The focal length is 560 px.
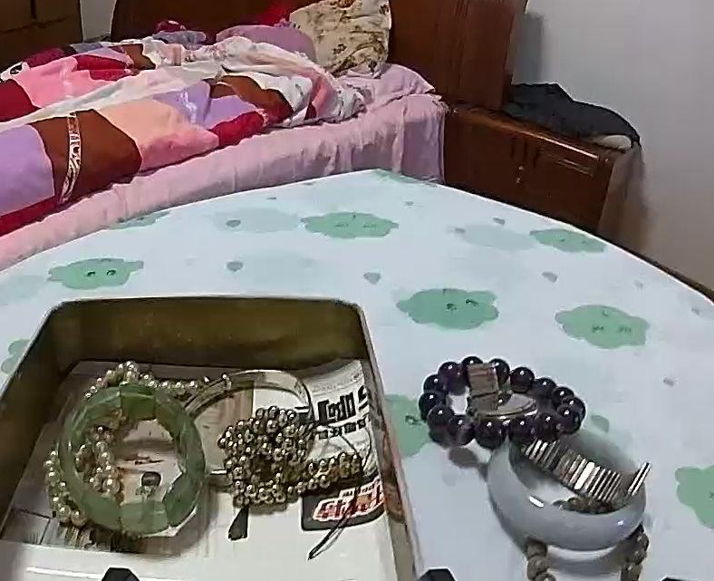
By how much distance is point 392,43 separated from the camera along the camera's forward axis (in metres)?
1.795

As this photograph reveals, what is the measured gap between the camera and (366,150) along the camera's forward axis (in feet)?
4.630

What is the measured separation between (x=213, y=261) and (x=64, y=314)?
0.139m

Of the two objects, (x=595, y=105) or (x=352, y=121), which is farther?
(x=595, y=105)

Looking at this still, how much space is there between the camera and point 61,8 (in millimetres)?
2865

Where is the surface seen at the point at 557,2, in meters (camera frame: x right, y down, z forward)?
(0.706, -1.032, 1.665)

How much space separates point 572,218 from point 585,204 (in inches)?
2.61

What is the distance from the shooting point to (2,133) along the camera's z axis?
2.711ft

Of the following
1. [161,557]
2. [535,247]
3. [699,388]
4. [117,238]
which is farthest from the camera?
[535,247]

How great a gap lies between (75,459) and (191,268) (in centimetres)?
18.5

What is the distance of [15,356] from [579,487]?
0.300 m

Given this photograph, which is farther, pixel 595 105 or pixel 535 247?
pixel 595 105

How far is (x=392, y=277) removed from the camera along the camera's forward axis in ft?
1.232

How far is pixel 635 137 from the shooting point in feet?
5.308

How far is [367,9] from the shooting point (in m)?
1.733

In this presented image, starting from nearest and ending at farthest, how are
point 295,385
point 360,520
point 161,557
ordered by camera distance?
point 161,557 → point 360,520 → point 295,385

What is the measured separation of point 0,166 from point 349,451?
83.2 centimetres

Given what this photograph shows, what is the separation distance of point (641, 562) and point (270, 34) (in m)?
1.769

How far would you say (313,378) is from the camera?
0.899 feet

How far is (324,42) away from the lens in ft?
5.624

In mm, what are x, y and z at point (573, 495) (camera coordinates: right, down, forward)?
(100, 86, 227)

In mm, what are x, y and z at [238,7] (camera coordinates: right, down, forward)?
(-431, -1215, 2098)

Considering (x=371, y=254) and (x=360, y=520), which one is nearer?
(x=360, y=520)
